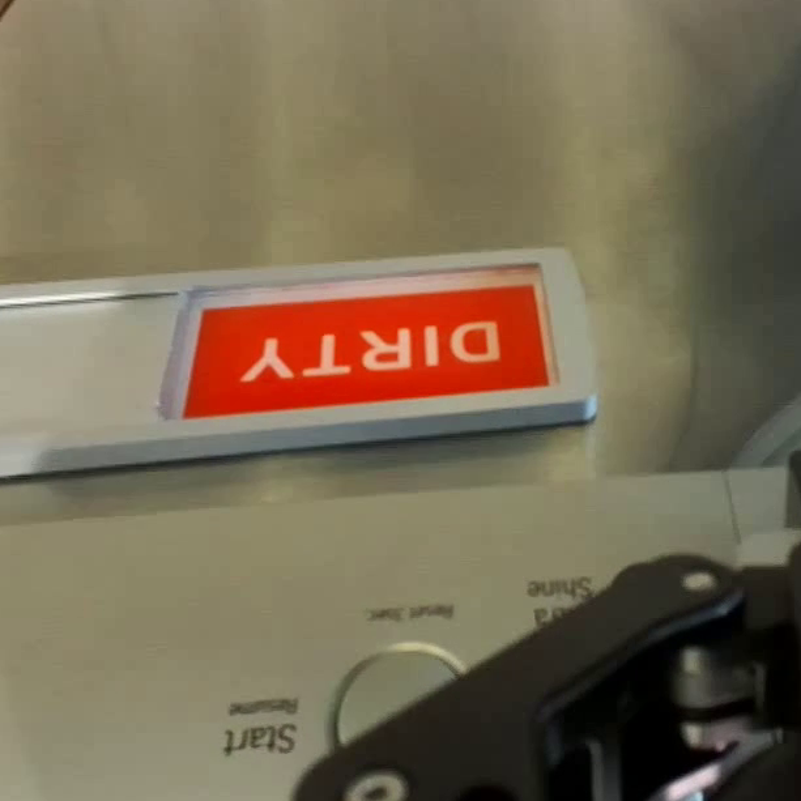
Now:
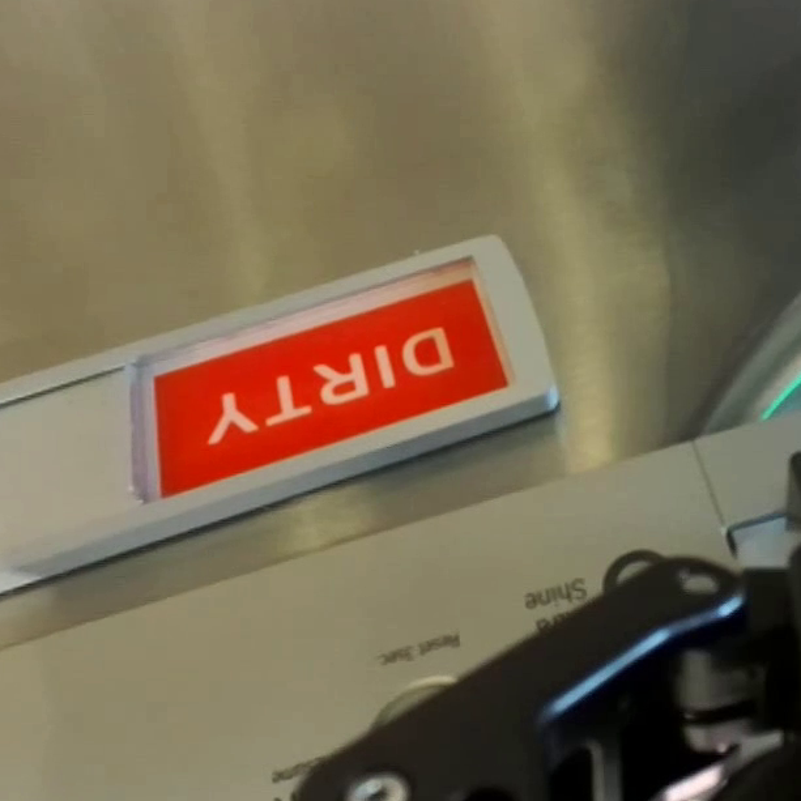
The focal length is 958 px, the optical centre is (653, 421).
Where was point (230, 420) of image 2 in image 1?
[268, 363]
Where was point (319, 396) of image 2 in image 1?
[360, 359]
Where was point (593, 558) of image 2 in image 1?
[604, 561]
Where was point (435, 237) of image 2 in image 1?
[505, 244]
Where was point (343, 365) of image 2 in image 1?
[390, 336]
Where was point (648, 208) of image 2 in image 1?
[715, 261]
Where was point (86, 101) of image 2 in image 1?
[199, 62]
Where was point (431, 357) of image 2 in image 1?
[479, 346]
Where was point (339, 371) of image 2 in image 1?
[385, 341]
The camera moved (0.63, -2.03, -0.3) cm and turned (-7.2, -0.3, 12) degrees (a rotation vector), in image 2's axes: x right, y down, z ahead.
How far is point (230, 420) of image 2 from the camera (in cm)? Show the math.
Match in image 1: (268, 363)
Lens distortion: small
With the camera's turn undone = (268, 363) rotated by (7.2, 0.3, -12) degrees = (254, 324)
Parallax in y = 324 - 420 = -96 px
Pixels from centre = 324 - 421 = -97 px
Depth = (focal length * move down - pixels from centre * move ahead) / parallax = (958 * (-2.03) - (-97) * (-0.3)) / (-96) = (-1944.74 - 29.1) / (-96) = -1973.84 / (-96) = 20.6 cm
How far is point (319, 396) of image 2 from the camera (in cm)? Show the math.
Match in image 1: (360, 359)
Lens distortion: small
With the camera's turn undone = (360, 359) rotated by (7.2, 0.3, -12) degrees = (343, 301)
Parallax in y = 301 - 396 = -95 px
Pixels from centre = 301 - 421 = -120 px
Depth = (focal length * move down - pixels from centre * move ahead) / parallax = (958 * (-2.03) - (-120) * (-0.3)) / (-95) = (-1944.74 - 36) / (-95) = -1980.74 / (-95) = 20.8 cm
